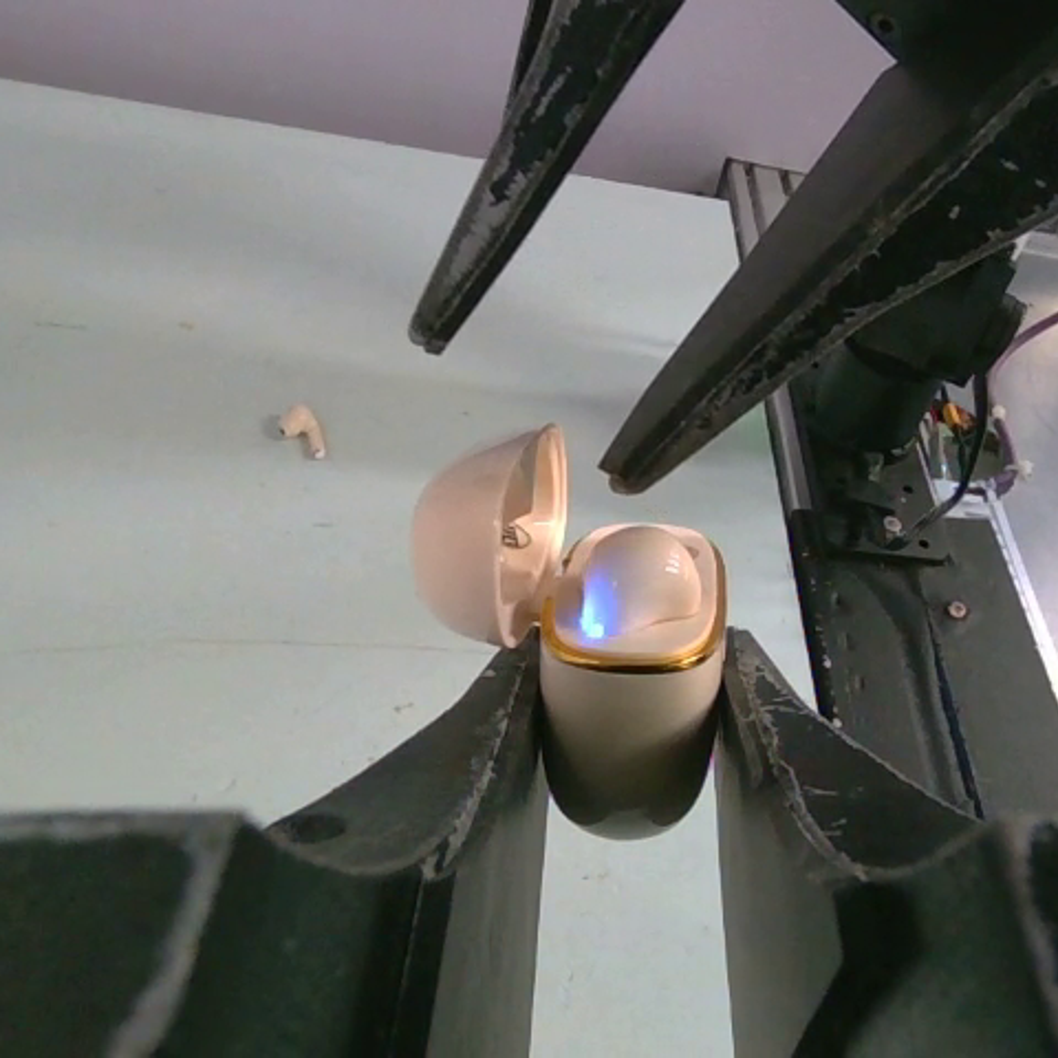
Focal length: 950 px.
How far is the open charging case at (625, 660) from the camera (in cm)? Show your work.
Physical size ≈ 5.0 cm
Opposite edges: (484, 447), (702, 776)
Apparent size = √((702 - 484)² + (776 - 447)²) = 395 px
Distance from the camera = focal length · physical size / apparent size = 950 · 5.0 / 395 = 12.0 cm
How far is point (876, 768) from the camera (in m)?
0.09
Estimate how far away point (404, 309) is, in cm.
56.3
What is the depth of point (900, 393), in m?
0.50
